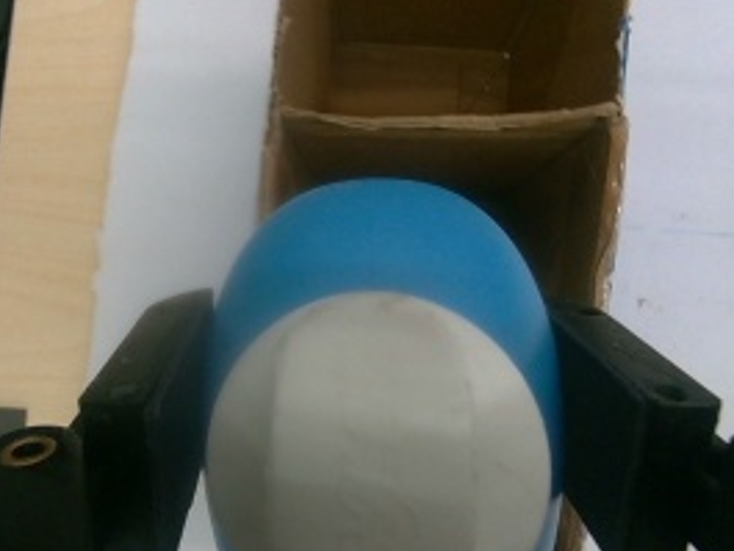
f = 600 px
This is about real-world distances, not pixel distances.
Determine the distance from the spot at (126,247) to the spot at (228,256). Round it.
6 cm.
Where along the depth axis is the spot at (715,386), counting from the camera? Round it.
33 cm.
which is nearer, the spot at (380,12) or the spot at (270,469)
The spot at (270,469).
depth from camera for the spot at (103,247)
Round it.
34 cm.
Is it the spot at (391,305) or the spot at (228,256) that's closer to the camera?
The spot at (391,305).
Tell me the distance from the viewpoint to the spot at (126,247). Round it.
34 cm.
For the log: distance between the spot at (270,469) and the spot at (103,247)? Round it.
31 cm.
